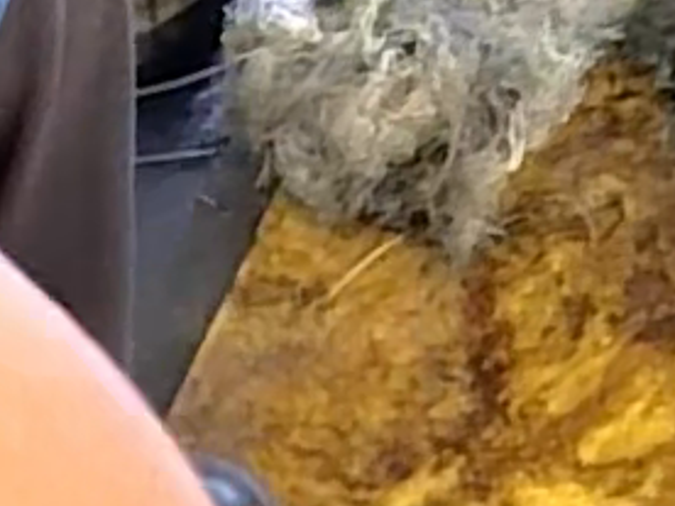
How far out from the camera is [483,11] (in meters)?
0.72

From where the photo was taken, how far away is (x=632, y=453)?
26.51 inches

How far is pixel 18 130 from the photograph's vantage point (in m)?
0.29

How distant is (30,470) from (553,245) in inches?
20.76

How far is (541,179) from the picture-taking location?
2.417 feet

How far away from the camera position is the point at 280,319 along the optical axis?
70.4cm

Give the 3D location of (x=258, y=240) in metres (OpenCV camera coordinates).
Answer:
(-0.042, -0.007, 0.726)

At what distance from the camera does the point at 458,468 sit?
0.67 m

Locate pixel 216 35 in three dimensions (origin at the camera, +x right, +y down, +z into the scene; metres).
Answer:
(-0.064, -0.115, 0.727)

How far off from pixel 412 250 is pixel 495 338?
0.207 feet

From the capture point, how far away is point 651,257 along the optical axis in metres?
0.72

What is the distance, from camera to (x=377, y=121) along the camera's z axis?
2.248ft

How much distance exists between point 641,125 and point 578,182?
0.172 ft

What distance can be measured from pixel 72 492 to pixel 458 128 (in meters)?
0.49

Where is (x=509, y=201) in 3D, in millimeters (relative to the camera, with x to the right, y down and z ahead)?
(91, -27, 728)

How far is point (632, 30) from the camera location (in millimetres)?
751

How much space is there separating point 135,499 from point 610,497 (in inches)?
17.68

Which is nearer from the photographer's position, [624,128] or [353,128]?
[353,128]

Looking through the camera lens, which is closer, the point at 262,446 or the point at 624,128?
the point at 262,446

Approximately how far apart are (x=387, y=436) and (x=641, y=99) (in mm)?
243
